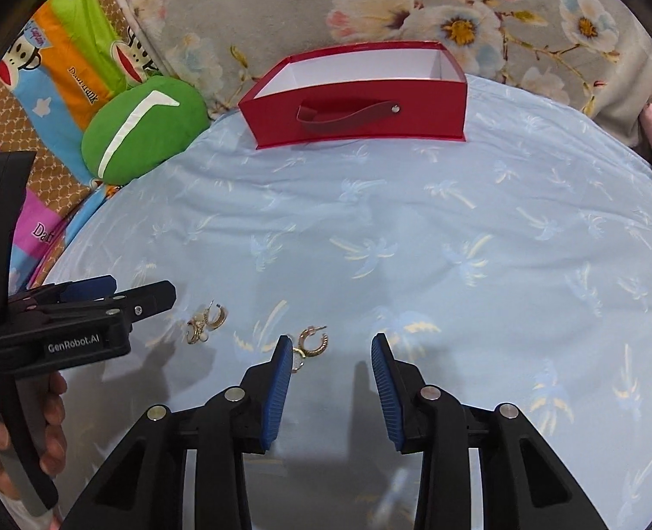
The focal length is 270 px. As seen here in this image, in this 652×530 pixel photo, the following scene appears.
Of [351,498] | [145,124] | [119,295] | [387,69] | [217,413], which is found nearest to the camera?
[217,413]

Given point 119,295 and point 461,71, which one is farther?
point 461,71

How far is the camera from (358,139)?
352 millimetres

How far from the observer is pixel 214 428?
59mm

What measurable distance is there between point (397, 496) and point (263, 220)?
0.797 feet

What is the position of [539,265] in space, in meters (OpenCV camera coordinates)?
(0.163, -0.002, 0.157)

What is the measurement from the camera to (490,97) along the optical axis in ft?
1.16

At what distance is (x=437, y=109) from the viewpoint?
0.938 ft

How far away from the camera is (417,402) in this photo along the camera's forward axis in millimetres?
72

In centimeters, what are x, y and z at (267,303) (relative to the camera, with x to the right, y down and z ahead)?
(-4.1, 2.7, 18.5)

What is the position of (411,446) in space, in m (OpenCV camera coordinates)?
(0.024, 0.052, 0.061)

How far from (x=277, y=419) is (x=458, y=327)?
117 mm

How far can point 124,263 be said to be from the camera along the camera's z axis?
10.60 inches

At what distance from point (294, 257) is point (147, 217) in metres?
0.29

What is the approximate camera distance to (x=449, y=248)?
0.611 feet

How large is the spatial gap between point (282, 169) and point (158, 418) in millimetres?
314

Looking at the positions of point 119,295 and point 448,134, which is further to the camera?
point 448,134

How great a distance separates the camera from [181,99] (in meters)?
0.53

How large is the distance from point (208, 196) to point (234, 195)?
0.156ft

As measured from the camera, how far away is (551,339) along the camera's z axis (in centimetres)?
11.9

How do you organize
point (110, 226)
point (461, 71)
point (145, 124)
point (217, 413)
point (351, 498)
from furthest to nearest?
point (145, 124)
point (110, 226)
point (461, 71)
point (351, 498)
point (217, 413)
